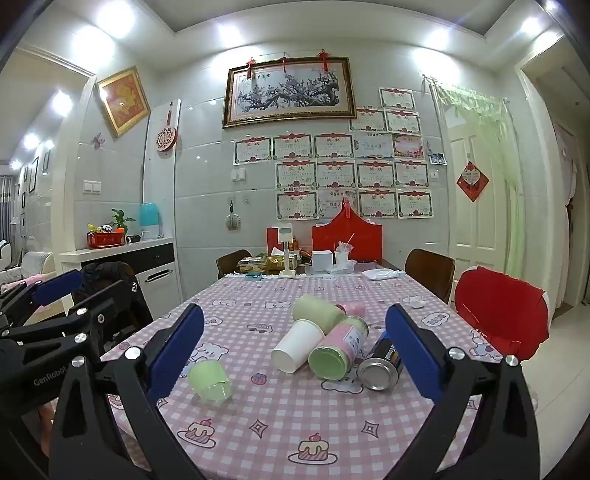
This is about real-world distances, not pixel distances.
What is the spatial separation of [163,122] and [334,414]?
84.22 inches

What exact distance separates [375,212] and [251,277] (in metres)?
0.94

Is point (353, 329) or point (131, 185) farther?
point (131, 185)

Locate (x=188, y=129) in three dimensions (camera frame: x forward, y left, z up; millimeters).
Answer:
(1540, 843, 906)

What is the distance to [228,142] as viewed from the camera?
151.3 cm

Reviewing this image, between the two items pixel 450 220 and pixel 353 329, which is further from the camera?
pixel 450 220

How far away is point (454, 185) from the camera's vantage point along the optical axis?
4.409 ft

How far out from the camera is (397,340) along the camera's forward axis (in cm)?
9.5

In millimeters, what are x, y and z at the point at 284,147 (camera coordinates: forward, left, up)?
(1471, 61, 645)

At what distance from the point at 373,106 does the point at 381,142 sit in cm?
28.6

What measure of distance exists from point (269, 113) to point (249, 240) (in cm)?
92.5

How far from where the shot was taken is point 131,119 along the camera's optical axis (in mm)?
1313

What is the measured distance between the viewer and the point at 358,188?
1440 millimetres

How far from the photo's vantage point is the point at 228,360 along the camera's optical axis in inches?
14.98

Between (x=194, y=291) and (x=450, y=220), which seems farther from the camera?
(x=194, y=291)

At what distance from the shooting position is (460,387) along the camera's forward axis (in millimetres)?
47

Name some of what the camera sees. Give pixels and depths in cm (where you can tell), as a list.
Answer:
- metal can [377, 364]: 27.0 cm
- larger pale-green cup [318, 313]: 47.1 cm
- pink-and-green jar [337, 352]: 30.9 cm
- red-covered chair [501, 318]
- white paper cup [297, 345]: 35.4 cm

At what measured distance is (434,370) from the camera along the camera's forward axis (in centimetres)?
6.2
